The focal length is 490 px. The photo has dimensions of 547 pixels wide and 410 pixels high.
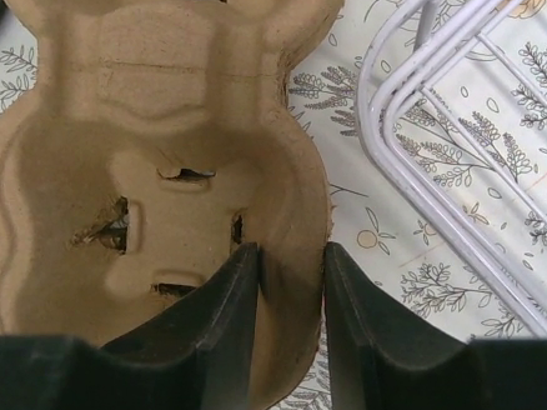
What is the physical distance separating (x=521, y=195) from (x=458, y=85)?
53 millimetres

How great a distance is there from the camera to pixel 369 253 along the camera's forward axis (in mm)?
212

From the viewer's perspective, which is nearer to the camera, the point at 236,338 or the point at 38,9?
the point at 236,338

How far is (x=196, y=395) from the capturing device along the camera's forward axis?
55mm

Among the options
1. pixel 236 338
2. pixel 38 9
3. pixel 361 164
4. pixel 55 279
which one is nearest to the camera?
pixel 236 338

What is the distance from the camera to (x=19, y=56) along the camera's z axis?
0.709 ft

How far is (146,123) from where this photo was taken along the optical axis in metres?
0.14

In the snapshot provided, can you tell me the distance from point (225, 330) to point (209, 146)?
8.5 centimetres

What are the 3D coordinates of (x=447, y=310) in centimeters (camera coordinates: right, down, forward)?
(7.6, 4.6, 21.1)

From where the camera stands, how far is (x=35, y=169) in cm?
15.3

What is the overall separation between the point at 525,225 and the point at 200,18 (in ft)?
0.51

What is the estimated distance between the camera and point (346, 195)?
210mm

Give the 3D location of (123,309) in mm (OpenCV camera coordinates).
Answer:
(-55, 38, 183)

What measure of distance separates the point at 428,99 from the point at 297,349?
104 millimetres

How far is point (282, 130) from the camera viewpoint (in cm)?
13.9

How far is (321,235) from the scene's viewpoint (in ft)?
0.46

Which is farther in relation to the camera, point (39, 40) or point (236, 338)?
point (39, 40)

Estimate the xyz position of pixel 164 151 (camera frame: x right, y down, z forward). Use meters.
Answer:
(-0.035, -0.017, 0.161)

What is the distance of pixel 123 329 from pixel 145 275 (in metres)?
0.02

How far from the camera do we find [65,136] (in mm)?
154

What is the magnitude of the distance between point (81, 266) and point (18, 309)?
25 millimetres

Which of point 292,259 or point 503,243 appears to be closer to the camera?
point 292,259

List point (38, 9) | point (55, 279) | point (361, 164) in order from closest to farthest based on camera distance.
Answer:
1. point (38, 9)
2. point (55, 279)
3. point (361, 164)
